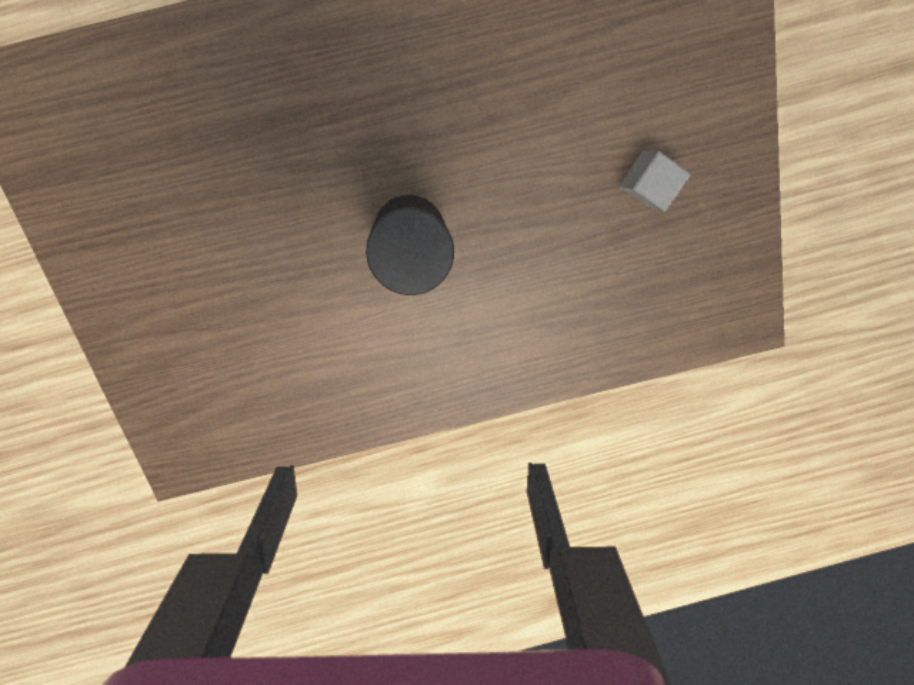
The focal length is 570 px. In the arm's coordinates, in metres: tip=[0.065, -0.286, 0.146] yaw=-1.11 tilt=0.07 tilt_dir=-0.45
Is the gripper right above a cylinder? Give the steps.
Cylinder: at (410, 246)
Going straight down, the gripper lands at: (409, 325)
Error right in the picture ≈ 0.002 m
Error up in the picture ≈ 0.057 m
Picture right, in the arm's axes = (cos(yaw), sin(yaw)) = (cos(-1.11), sin(-1.11)) = (0.445, -0.896)
Picture up, in the arm's axes = (-sin(yaw), cos(yaw)) = (0.896, 0.445)
Move = error right × picture right + error up × picture up = 0.002 × (0.445, -0.896) + 0.057 × (0.896, 0.445) = (0.052, 0.024) m
Goal = tip + move = (0.065, -0.286) + (0.052, 0.024) = (0.117, -0.262) m
Length of the move = √(0.052² + 0.024²) = 0.057 m
Lined up (within 0.02 m)? 0.057 ≥ 0.02, so no
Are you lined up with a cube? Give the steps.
Cube: at (654, 180)
Going straight down, the gripper lands at: (409, 325)
Error right in the picture ≈ 0.128 m
Error up in the picture ≈ 0.082 m
Picture right, in the arm's axes = (cos(yaw), sin(yaw)) = (cos(-1.11), sin(-1.11)) = (0.445, -0.896)
Picture up, in the arm's axes = (-sin(yaw), cos(yaw)) = (0.896, 0.445)
Move = error right × picture right + error up × picture up = 0.128 × (0.445, -0.896) + 0.082 × (0.896, 0.445) = (0.130, -0.078) m
Goal = tip + move = (0.065, -0.286) + (0.130, -0.078) = (0.195, -0.364) m
Length of the move = √(0.130² + (-0.078)²) = 0.152 m
Lined up (within 0.02 m)? 0.152 ≥ 0.02, so no
